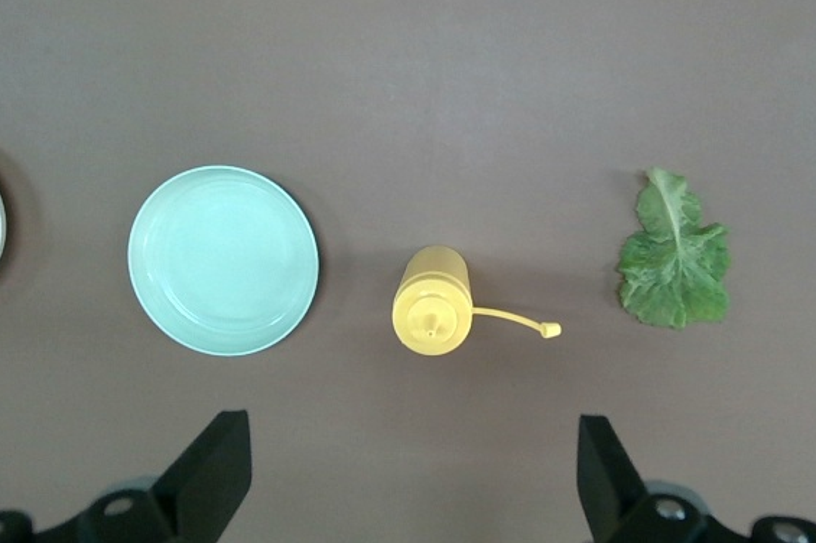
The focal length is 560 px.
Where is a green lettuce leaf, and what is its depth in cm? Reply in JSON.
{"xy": [673, 253], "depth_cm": 56.8}
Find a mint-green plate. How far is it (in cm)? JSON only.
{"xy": [224, 259], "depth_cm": 59.1}
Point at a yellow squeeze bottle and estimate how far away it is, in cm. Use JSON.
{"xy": [431, 301], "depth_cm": 42.4}
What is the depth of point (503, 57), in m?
0.566
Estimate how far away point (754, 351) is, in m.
0.595
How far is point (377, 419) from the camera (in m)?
0.614
